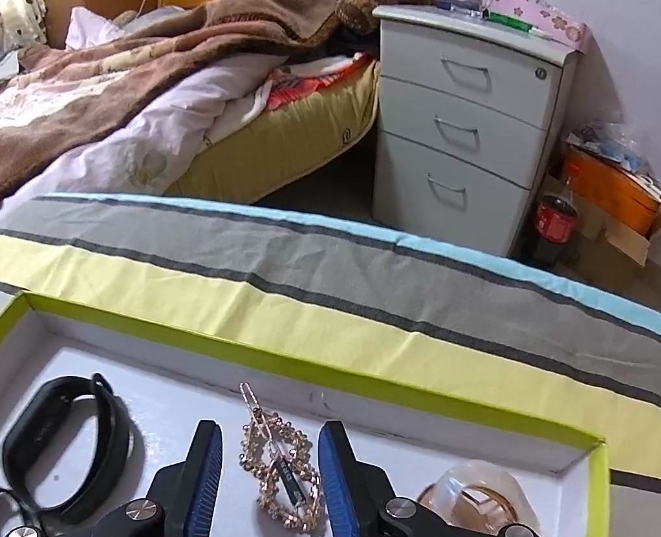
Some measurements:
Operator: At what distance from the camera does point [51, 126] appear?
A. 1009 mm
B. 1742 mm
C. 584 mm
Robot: C. 584 mm
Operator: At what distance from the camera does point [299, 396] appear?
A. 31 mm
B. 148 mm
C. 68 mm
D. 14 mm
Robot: B. 148 mm
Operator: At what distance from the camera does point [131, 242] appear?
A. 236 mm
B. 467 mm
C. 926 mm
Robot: A. 236 mm
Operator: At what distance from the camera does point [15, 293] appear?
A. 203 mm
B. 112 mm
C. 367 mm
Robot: A. 203 mm
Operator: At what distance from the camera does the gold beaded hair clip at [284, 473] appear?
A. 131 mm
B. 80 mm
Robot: A. 131 mm
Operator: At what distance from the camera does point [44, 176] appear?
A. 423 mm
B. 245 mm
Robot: A. 423 mm
